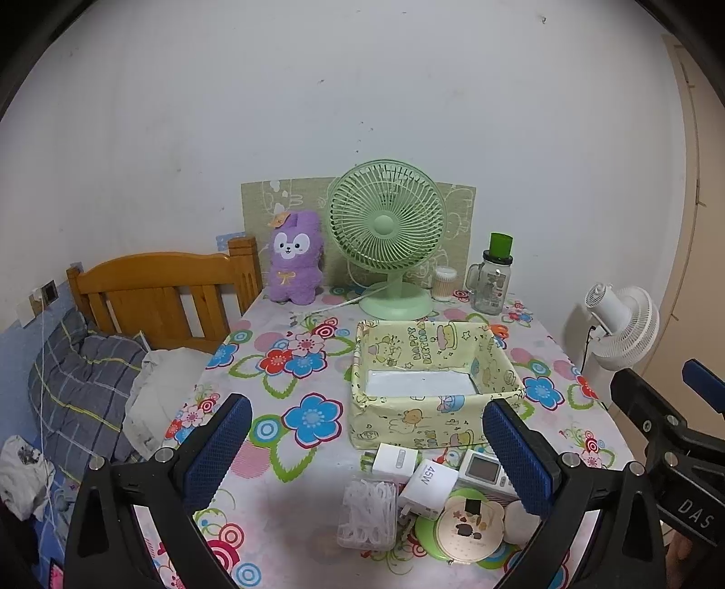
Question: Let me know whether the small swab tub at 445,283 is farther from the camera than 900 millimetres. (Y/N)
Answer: N

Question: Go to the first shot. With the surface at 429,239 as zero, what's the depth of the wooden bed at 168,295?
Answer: 249 millimetres

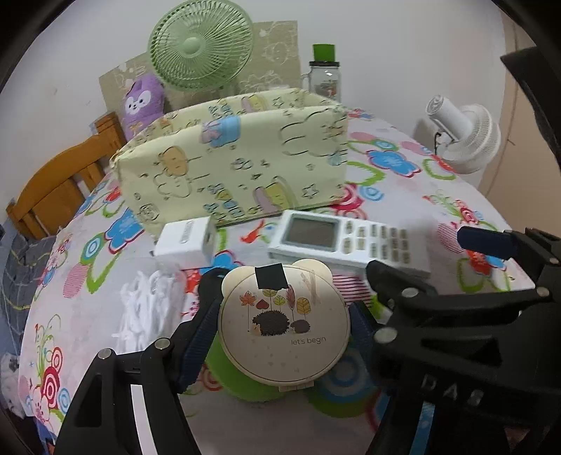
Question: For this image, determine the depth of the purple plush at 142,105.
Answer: 371 millimetres

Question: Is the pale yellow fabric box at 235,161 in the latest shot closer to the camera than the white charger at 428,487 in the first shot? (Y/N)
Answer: Y

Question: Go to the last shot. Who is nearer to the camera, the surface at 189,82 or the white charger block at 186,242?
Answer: the white charger block at 186,242

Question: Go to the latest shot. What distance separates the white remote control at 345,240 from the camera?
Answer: 150 millimetres

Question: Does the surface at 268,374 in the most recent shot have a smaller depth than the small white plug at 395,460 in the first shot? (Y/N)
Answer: Y

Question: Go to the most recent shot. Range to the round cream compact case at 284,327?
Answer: 108 millimetres

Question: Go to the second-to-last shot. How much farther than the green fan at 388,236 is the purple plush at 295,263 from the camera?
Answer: 147 millimetres

